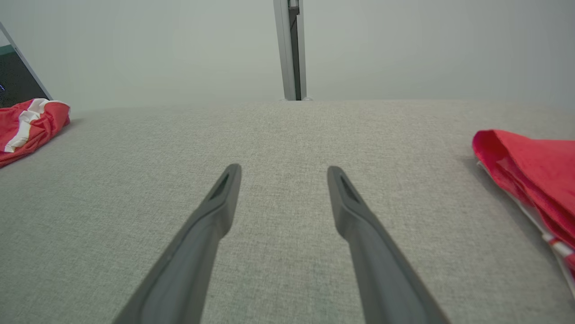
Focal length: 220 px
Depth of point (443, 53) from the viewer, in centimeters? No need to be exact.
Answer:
55 cm
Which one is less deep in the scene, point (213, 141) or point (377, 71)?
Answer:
point (213, 141)
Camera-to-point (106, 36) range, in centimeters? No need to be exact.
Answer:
66 cm
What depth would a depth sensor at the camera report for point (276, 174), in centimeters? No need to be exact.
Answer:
22 cm
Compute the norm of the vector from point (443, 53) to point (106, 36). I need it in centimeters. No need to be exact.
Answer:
99 cm
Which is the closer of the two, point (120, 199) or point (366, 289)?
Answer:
point (366, 289)
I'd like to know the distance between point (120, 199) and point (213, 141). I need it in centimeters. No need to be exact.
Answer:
12 cm
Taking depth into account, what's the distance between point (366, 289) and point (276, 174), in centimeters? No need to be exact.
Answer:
16 cm
